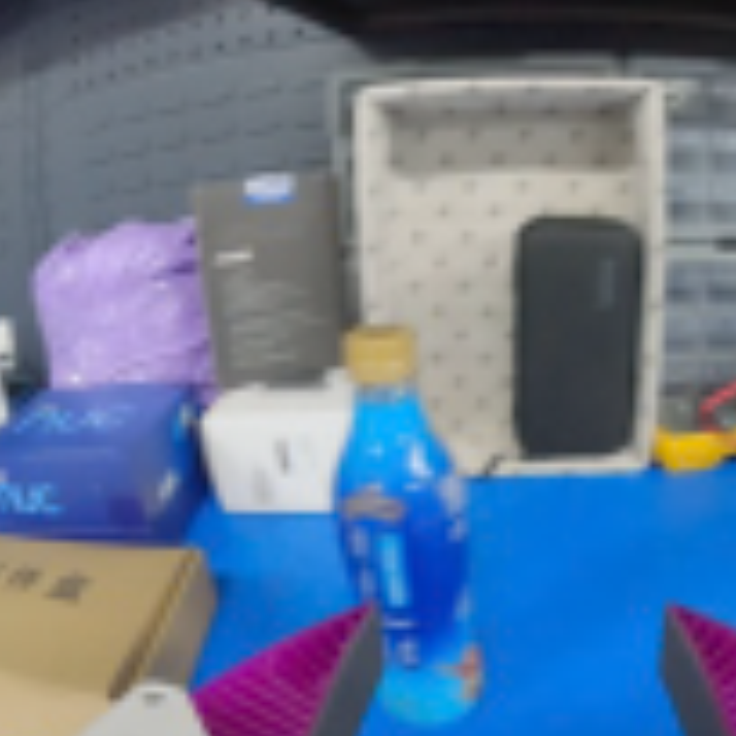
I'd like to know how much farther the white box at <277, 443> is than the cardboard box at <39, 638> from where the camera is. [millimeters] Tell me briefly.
Just about 212 millimeters.
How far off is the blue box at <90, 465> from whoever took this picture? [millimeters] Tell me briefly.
The depth is 468 millimeters.
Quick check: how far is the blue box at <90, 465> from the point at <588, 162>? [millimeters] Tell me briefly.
Straight line: 501 millimeters.
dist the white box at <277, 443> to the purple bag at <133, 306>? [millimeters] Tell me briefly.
approx 223 millimeters
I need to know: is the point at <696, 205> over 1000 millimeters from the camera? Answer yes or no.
No.
